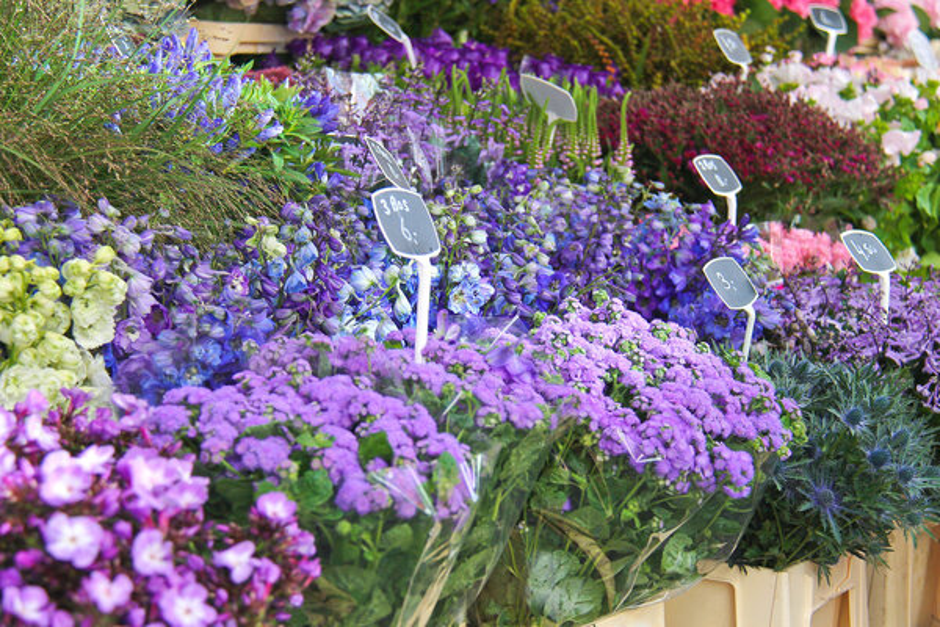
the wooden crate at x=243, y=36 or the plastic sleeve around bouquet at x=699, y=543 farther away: the wooden crate
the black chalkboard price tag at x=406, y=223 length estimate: 0.09 m
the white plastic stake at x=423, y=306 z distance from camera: 1.54 m
